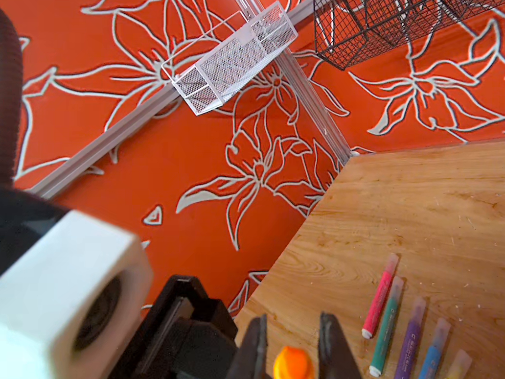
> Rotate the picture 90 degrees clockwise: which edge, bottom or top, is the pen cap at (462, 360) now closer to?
bottom
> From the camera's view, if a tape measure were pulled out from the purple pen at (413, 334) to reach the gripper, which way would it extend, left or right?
left
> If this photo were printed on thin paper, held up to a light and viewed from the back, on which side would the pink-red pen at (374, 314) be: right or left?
left
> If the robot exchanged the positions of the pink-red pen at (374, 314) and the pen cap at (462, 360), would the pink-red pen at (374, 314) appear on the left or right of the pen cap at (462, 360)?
right
